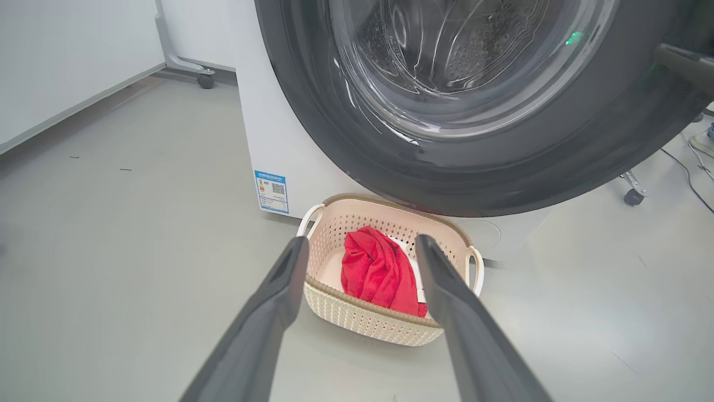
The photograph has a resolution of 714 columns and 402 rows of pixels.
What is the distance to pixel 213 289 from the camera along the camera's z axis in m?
0.449

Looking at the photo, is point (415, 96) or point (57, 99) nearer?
point (415, 96)

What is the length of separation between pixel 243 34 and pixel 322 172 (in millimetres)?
232

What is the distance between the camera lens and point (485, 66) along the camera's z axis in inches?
14.48

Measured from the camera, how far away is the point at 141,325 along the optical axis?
38.4 cm

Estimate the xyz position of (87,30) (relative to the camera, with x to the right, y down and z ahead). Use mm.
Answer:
(-740, -499, 689)

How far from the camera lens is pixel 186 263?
0.466 metres

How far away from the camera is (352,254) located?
17.77 inches

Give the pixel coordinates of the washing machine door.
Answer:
(312, 100)

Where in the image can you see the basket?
[357, 318]

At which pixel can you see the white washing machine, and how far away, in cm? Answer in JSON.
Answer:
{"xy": [278, 134], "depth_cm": 45.7}

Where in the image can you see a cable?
(688, 176)

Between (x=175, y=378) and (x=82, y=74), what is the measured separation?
882mm

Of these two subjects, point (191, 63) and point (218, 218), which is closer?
point (218, 218)

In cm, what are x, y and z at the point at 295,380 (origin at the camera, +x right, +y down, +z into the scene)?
(-9.2, 24.2, 39.4)

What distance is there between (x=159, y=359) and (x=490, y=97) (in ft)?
1.897

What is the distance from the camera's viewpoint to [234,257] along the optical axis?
0.498 meters

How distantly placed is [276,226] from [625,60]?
0.573 meters

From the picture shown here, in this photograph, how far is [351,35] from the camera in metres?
0.358

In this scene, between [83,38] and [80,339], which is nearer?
[80,339]

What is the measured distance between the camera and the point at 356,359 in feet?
1.434
